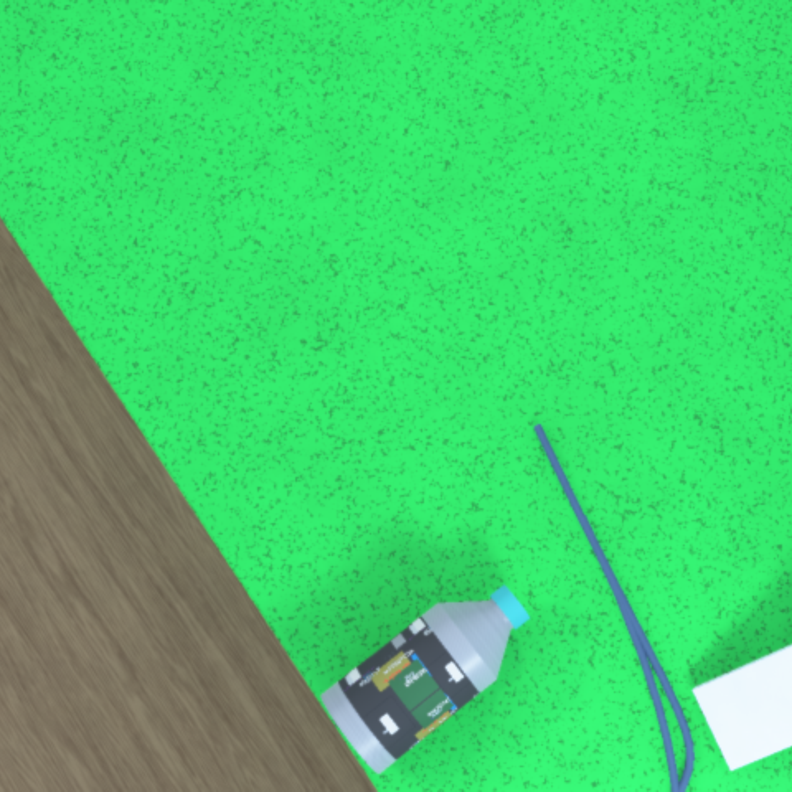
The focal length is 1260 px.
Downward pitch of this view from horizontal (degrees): 77°
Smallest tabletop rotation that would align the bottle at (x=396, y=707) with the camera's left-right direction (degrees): 37°
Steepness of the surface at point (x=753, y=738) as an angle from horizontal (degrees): 25°
